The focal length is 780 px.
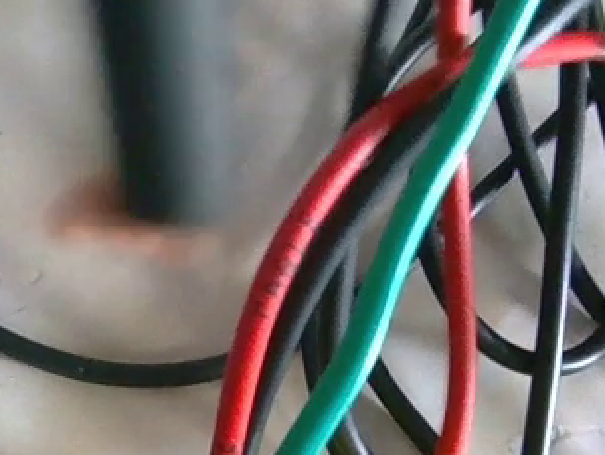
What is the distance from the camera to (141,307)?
0.346 ft

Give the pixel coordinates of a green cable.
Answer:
(380, 299)

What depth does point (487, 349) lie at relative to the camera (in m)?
0.11

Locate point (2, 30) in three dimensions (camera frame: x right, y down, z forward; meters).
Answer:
(-0.046, -0.030, 0.116)

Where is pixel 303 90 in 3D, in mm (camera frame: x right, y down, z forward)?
(0, -21, 121)

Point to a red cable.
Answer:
(252, 378)

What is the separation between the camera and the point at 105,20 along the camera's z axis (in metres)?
0.12

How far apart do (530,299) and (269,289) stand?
0.180ft

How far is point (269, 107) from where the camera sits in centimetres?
11.9

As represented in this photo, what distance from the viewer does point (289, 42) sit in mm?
124

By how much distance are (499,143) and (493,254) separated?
1.7cm

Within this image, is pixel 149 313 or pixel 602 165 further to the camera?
pixel 602 165

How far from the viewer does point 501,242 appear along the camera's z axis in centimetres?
11.8

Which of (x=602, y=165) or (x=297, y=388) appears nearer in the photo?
(x=297, y=388)

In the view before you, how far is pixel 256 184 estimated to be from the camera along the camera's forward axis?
0.376 ft

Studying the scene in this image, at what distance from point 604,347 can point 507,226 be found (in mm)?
22

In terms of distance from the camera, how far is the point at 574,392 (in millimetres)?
112

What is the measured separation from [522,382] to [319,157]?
0.04 metres

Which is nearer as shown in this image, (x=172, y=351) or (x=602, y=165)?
(x=172, y=351)
